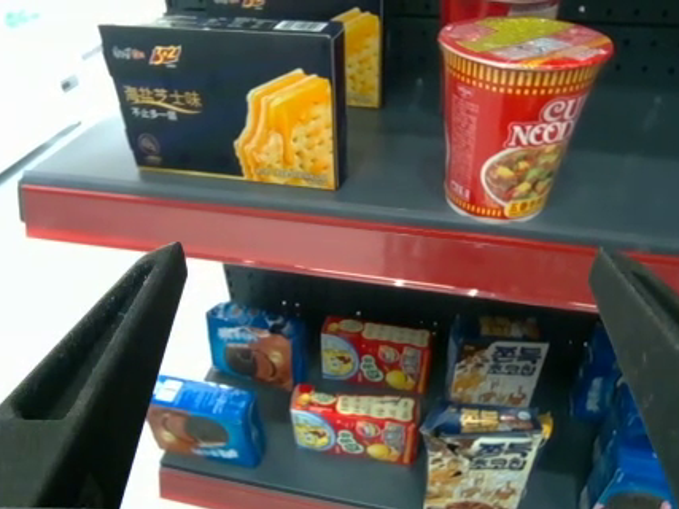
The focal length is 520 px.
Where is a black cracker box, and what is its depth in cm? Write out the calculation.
Pixel: (228, 81)
Edges: (119, 97), (344, 105)
Span in pixels = sqrt((344 - 119)^2 + (105 - 97)^2) = 225 px
True span ≈ 14.5 cm
Depth = focal length * true span / span in pixels = 520 * 14.5 / 225 = 33.5 cm
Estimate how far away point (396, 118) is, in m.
0.416
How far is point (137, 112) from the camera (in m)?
0.331
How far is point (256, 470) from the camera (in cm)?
61.6
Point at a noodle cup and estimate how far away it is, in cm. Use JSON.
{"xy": [525, 62], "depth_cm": 24.6}
